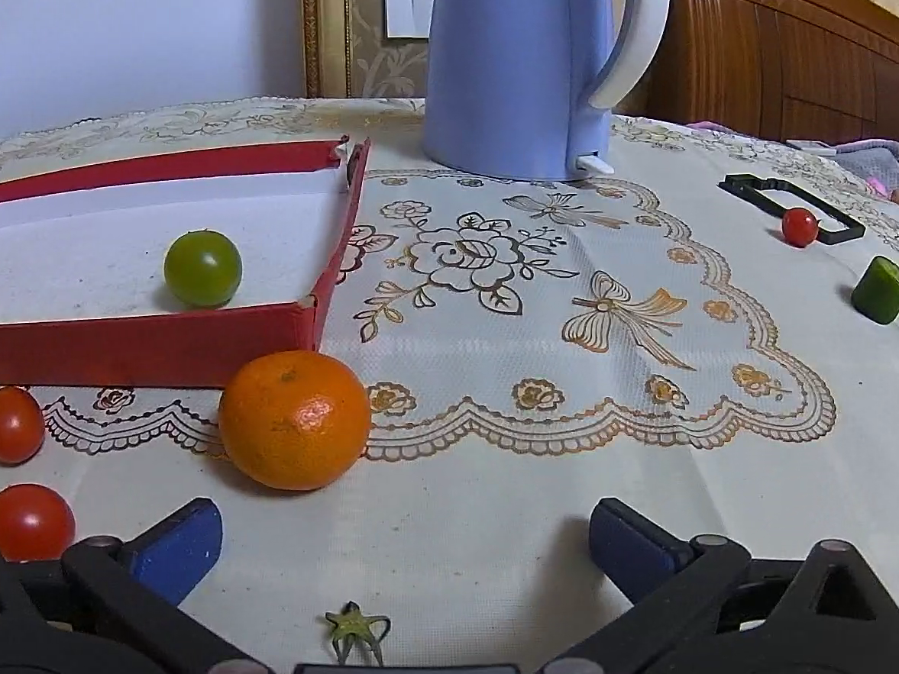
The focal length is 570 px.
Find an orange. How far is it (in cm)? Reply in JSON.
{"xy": [295, 420], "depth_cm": 15.0}
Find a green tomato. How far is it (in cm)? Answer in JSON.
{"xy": [202, 269], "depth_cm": 22.4}
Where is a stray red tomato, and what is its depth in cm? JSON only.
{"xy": [799, 227], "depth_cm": 31.1}
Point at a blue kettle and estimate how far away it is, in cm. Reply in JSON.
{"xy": [520, 21], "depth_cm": 32.1}
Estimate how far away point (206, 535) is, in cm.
12.5
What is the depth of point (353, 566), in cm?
14.4
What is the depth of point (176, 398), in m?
0.197
